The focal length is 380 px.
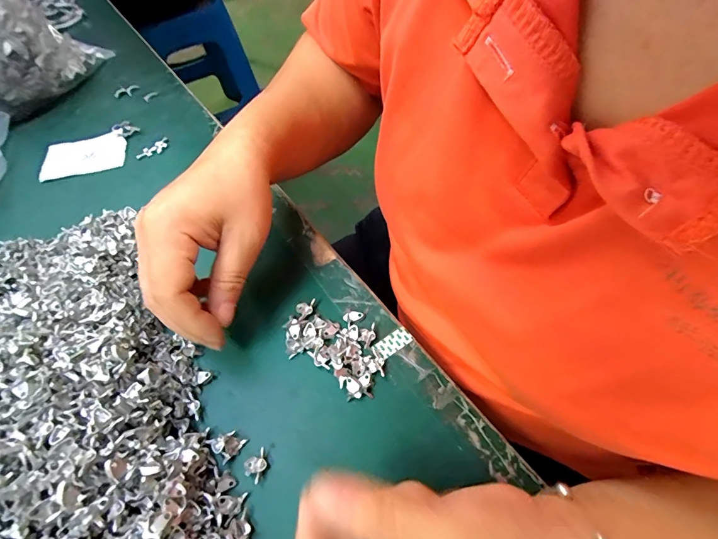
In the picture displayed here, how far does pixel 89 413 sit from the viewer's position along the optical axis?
0.664 feet

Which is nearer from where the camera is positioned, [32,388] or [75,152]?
[32,388]

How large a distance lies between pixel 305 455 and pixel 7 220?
35.3cm

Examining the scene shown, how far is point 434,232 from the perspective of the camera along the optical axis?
22.6 centimetres

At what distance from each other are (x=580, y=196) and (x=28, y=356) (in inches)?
11.72

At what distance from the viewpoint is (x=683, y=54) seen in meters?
0.12

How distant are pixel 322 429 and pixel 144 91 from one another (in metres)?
0.42

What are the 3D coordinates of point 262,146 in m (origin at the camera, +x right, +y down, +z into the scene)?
(-0.062, -0.079, 0.244)

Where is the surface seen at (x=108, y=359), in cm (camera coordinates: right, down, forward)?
(-14.8, 5.3, 22.5)

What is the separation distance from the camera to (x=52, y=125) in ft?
1.33

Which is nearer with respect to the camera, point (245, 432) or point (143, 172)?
point (245, 432)

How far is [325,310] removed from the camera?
27.5 centimetres

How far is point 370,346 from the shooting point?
25.7 cm

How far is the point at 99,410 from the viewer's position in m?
0.20

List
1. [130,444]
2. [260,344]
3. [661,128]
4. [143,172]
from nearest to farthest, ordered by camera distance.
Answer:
[661,128], [130,444], [260,344], [143,172]

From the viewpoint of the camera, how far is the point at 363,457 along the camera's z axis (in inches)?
8.84

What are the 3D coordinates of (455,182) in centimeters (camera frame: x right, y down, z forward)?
(5.3, -4.8, 20.8)

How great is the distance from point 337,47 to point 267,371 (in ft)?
0.78

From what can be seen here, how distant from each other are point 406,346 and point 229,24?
3.829ft

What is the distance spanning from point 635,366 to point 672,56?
105 millimetres

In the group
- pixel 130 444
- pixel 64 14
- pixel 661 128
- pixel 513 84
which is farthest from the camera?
pixel 64 14

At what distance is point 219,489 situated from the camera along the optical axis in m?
0.21
